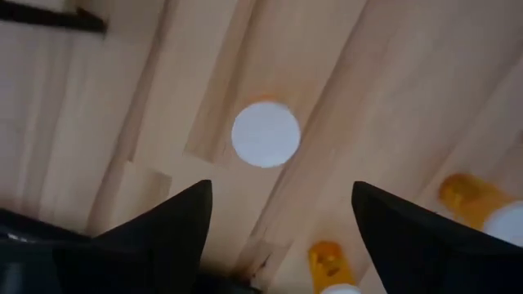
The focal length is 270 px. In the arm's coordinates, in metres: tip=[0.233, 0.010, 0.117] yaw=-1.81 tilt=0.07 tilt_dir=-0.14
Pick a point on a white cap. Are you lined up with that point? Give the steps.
White cap: at (503, 224)
Where the gripper would land: (279, 150)
Gap right in the picture ≈ 0.170 m
Gap up in the picture ≈ -0.061 m
Picture right, in the arm's axes = (cos(yaw), sin(yaw)) = (cos(-1.81), sin(-1.81)) = (-0.237, -0.972)
Picture up, in the arm's axes = (-sin(yaw), cos(yaw)) = (0.972, -0.237)
Move = gap right · picture right + gap up · picture up = 0.170 · (-0.237, -0.972) + (-0.061) · (0.972, -0.237) = (-0.100, -0.151) m
New position = tip + move = (0.233, 0.010) + (-0.100, -0.151) = (0.133, -0.141) m
Distance to move = √((-0.100)² + (-0.151)²) = 0.181 m
Lined up (within 0.02 m)? 0.181 ≥ 0.02, so no
